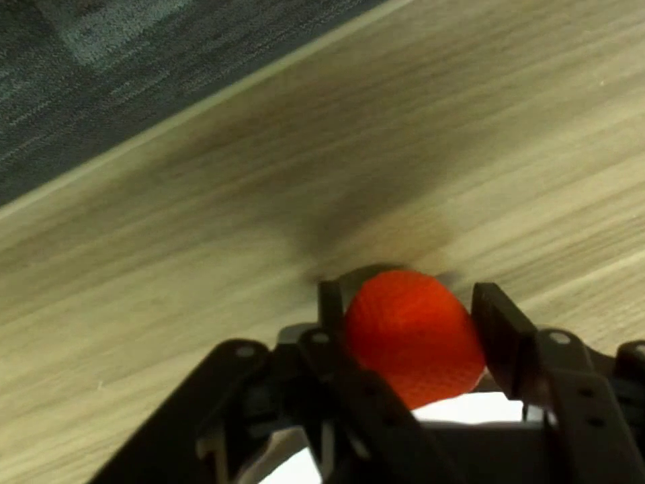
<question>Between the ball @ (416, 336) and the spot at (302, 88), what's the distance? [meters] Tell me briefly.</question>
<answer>The distance of the ball @ (416, 336) from the spot at (302, 88) is about 0.082 meters.</answer>
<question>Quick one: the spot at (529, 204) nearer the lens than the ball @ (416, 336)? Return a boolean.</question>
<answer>False</answer>
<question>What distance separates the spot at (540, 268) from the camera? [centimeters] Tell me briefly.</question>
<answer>The spot at (540, 268) appears at a camera distance of 19.4 centimeters.</answer>
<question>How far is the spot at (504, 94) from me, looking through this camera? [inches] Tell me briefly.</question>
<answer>In this image, the depth of the spot at (504, 94) is roughly 6.2 inches.</answer>
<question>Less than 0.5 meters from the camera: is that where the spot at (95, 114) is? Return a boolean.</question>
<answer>False</answer>
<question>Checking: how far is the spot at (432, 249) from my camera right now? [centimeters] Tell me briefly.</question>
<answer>The spot at (432, 249) is at a depth of 18.3 centimeters.</answer>
